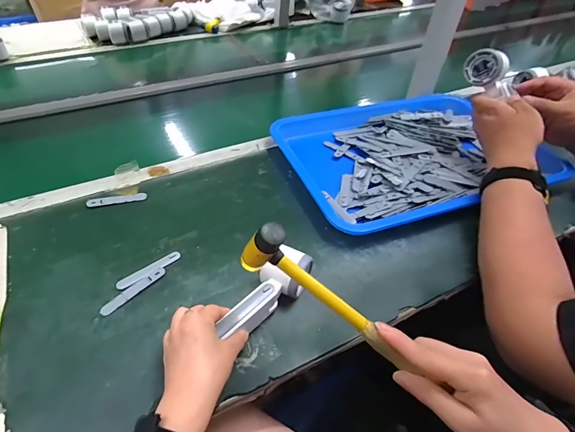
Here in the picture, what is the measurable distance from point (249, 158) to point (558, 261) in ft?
1.624

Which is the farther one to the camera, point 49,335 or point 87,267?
point 87,267

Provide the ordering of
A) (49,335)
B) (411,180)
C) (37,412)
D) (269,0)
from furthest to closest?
(269,0) → (411,180) → (49,335) → (37,412)

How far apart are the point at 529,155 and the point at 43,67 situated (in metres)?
1.244

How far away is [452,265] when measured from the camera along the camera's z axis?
21.12 inches

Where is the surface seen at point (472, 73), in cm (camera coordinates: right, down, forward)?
(31.4, -24.5, 64.9)

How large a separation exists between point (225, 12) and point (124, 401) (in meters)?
1.285

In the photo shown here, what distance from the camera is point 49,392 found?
356mm

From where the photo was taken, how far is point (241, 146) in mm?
712

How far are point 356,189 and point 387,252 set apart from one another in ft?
0.434

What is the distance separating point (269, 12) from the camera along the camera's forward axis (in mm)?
1299

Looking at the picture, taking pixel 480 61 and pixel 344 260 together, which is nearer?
pixel 344 260

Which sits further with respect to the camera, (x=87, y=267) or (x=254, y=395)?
(x=87, y=267)

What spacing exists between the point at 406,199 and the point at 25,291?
1.912 ft

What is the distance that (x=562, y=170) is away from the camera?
26.56 inches

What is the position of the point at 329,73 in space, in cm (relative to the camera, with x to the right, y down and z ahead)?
(22.7, -81.4, 206.4)

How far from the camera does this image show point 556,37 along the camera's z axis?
2.180 metres

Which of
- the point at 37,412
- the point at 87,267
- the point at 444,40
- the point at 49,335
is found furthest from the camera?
the point at 444,40

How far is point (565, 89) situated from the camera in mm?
627

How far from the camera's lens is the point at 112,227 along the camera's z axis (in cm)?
53.0

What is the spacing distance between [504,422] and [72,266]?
51.2cm

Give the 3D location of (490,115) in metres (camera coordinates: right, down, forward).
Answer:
(0.320, -0.160, 0.605)

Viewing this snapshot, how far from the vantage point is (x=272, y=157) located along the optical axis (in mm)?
698
